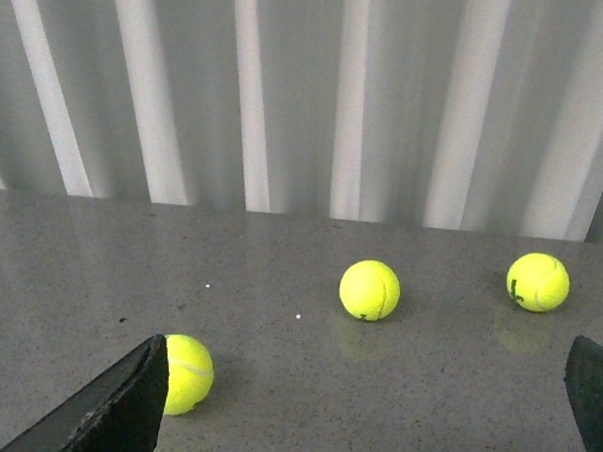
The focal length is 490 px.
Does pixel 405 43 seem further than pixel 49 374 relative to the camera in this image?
Yes

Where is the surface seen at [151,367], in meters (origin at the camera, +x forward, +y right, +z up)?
(0.090, -0.028, -0.026)

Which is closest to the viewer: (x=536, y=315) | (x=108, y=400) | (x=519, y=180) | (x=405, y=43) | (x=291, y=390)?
(x=108, y=400)

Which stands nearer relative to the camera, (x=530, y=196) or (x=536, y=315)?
(x=536, y=315)

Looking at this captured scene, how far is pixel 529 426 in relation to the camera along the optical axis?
1.368 ft

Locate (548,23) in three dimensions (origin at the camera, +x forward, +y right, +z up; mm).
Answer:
(611, 310, 253)

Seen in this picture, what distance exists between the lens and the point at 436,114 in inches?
26.66

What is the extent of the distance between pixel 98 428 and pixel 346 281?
0.47 m

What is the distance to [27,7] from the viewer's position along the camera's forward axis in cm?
67.9

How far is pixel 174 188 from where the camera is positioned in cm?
79.8

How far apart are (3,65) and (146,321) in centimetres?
50.1

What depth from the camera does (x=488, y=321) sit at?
1.806ft

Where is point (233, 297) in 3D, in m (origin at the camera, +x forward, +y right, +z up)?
(0.579, -0.081, -0.085)

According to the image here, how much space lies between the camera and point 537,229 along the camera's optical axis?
72.8cm

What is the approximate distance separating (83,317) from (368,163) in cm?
42.6

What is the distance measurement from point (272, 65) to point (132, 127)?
0.25 meters

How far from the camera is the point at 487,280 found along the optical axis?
24.89 inches

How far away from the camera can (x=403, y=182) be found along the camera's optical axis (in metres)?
0.73

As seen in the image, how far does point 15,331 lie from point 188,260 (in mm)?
214

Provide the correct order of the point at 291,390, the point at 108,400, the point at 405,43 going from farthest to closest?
the point at 405,43 > the point at 291,390 > the point at 108,400

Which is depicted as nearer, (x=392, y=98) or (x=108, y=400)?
(x=108, y=400)

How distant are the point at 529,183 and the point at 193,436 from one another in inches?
22.67

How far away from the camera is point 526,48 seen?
0.63m
